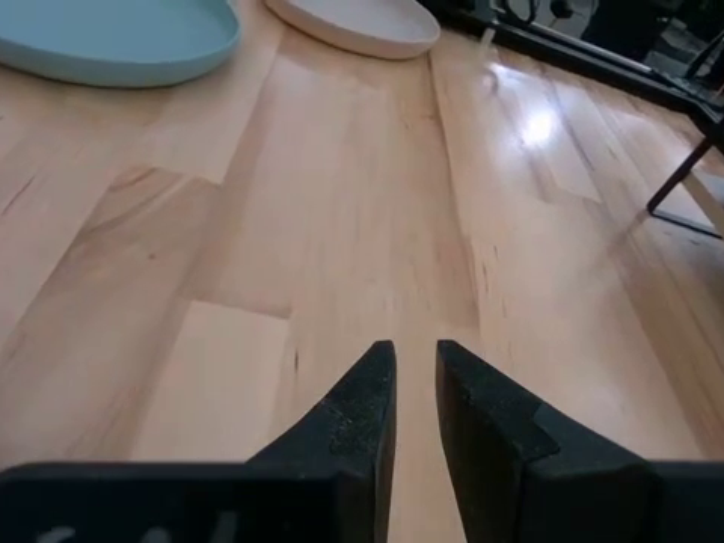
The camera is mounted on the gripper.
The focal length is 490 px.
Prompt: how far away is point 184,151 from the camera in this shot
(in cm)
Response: 26.3

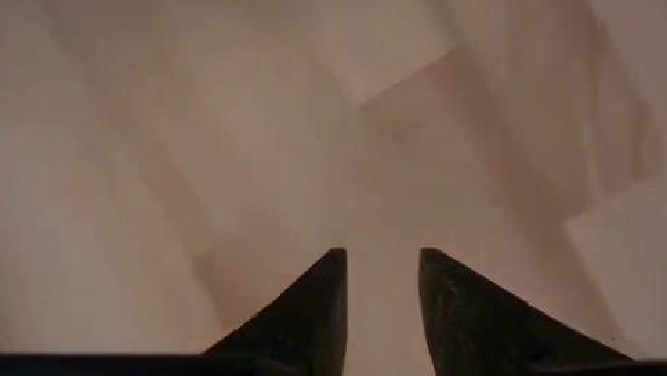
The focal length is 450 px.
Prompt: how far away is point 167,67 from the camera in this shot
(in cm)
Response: 17.1

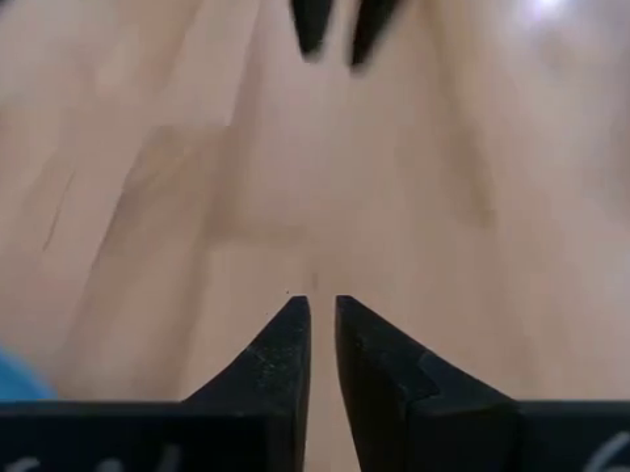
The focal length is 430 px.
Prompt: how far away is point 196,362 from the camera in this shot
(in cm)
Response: 16.1

